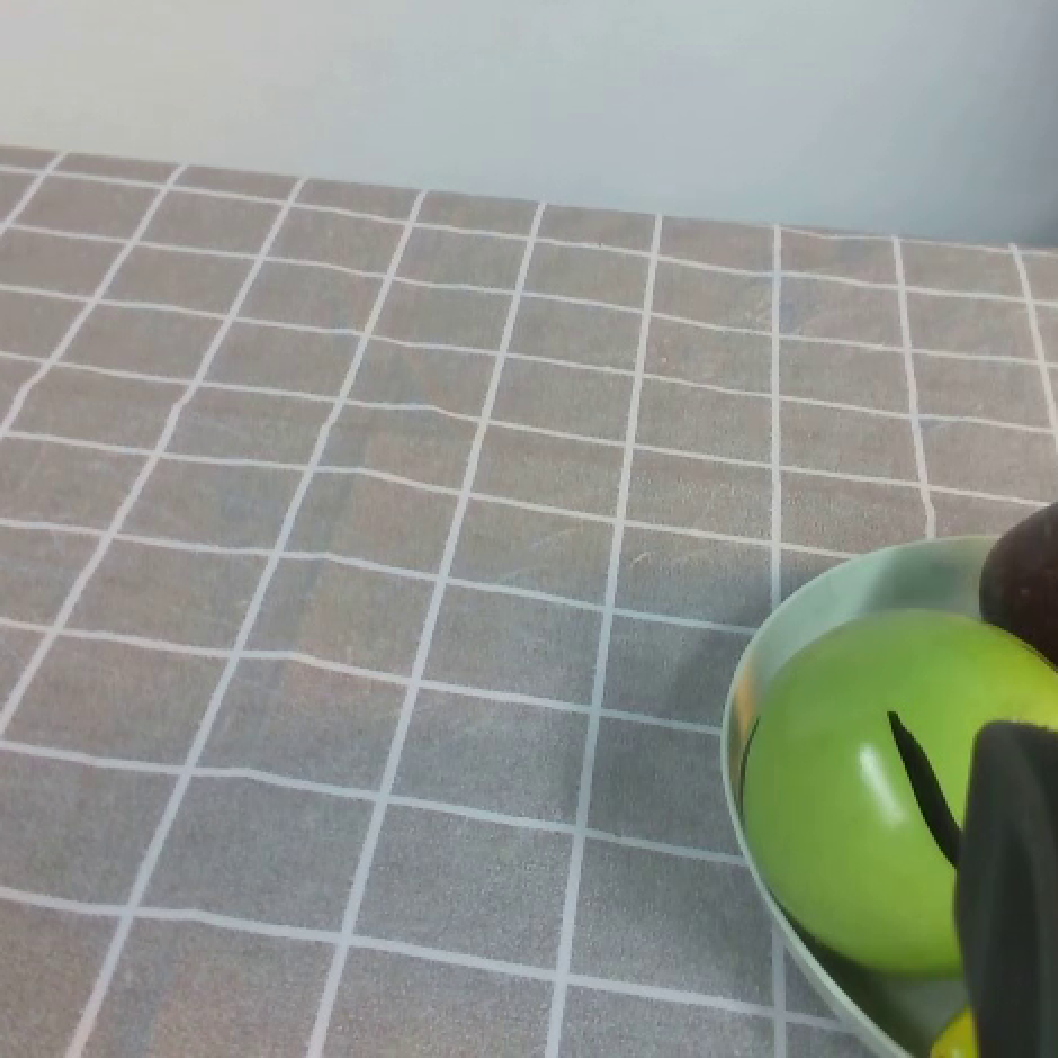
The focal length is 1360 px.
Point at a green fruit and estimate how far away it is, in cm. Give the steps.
Location: (849, 861)
Edges: (803, 926), (984, 624)
Span in the image = sqrt((984 - 803)**2 + (926 - 624)**2) = 352 px
Real span ~ 7.8 cm
Distance from the camera = focal length * real span / span in the image = 1360 * 7.8 / 352 = 30.1 cm
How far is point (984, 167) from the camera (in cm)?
62.4
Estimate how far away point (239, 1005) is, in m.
0.296
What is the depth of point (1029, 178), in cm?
62.8
